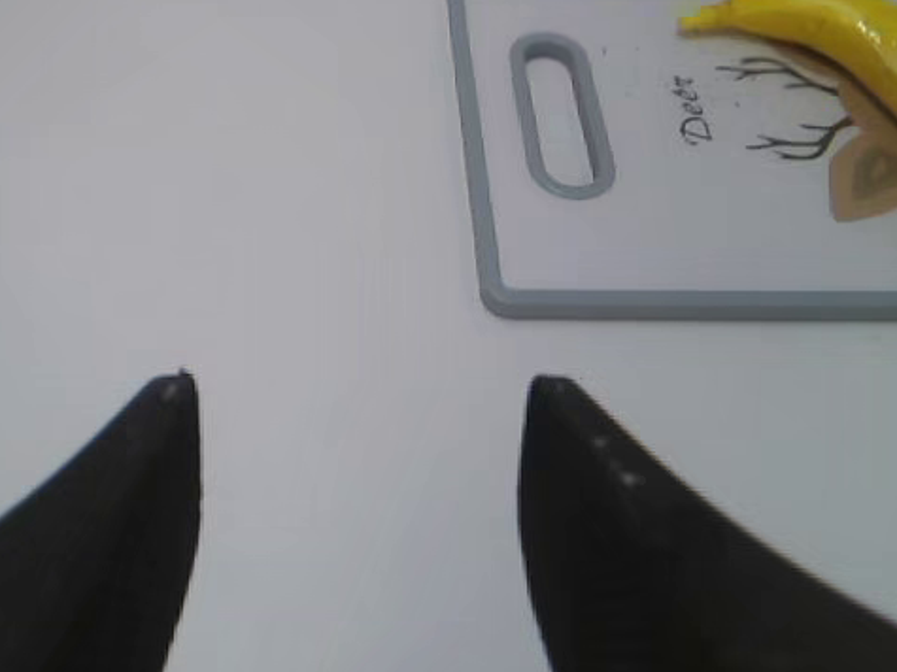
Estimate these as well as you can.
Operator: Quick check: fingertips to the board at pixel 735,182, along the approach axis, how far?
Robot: Approx. 30.6 centimetres.
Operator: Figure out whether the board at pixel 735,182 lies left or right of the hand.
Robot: Right.
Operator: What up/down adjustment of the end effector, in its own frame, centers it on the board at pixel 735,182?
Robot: Down: 7.0 centimetres.
